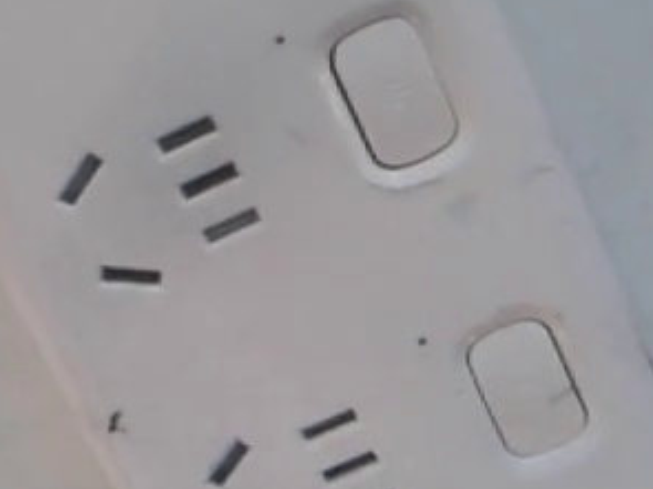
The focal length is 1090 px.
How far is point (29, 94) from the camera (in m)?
0.134
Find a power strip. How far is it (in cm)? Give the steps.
Location: (187, 40)
Opposite edges: (15, 293), (502, 27)
Size in pixels = √((502 - 15)² + (293 - 27)²) = 555 px
Real size ≈ 7.0 cm
Depth = focal length · real size / size in pixels = 1090 · 7.0 / 555 = 13.7 cm
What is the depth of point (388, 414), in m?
0.140
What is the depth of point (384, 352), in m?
0.139
